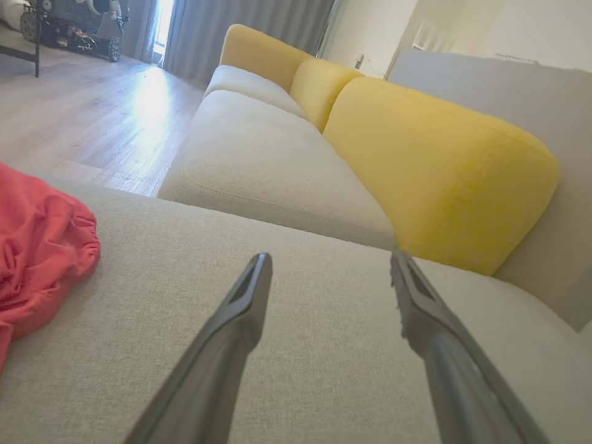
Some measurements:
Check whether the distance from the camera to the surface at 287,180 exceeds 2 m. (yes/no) No
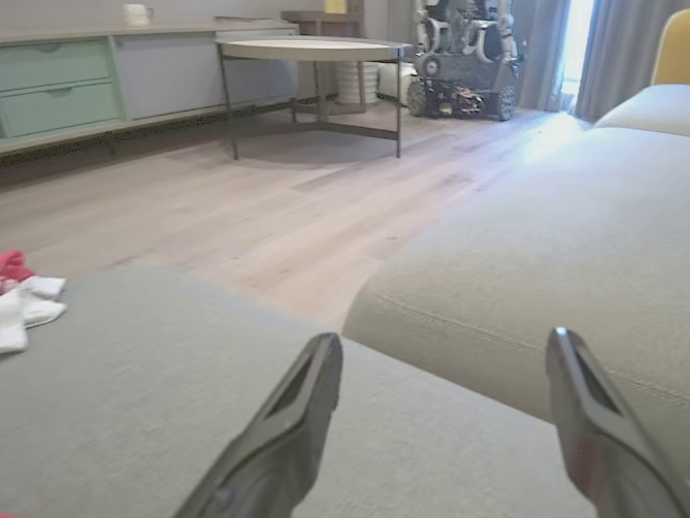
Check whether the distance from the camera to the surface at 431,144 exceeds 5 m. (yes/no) No
